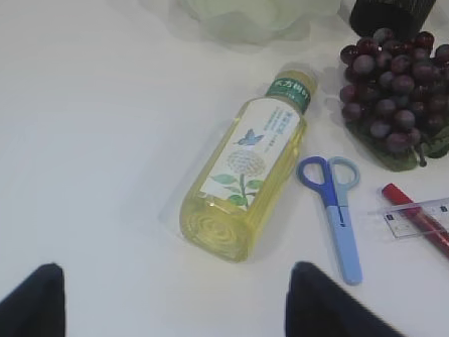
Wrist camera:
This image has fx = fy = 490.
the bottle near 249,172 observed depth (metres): 0.37
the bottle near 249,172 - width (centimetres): 6
